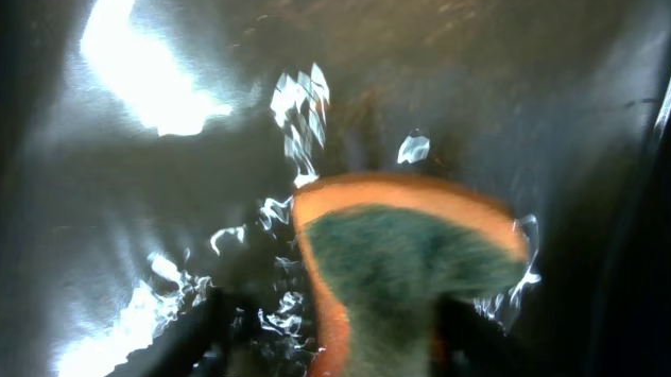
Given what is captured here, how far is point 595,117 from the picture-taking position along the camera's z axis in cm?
9.7

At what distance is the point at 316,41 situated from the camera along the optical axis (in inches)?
3.62

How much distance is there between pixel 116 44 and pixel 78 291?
70mm

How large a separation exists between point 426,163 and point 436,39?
0.110 ft

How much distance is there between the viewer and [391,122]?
9.7 centimetres

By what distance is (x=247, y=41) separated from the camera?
91 mm

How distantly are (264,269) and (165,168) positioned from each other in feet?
0.130

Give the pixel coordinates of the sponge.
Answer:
(405, 246)

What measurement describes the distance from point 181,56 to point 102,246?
0.057 metres

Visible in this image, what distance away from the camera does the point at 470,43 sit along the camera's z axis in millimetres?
93

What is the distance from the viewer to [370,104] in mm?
95

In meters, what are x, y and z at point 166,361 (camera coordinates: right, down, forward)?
(-0.030, 0.031, 0.060)

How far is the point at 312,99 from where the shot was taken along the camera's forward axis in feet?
0.309

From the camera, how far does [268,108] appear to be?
0.308 ft

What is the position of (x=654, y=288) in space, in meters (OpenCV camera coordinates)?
(0.098, 0.031, 0.104)
